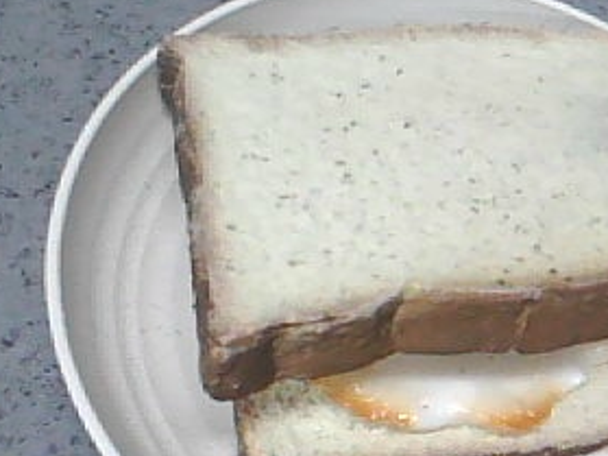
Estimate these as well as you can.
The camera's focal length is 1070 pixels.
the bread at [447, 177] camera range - 25 cm
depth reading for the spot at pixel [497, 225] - 24 cm
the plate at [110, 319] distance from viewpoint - 27 cm
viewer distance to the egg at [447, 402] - 25 cm
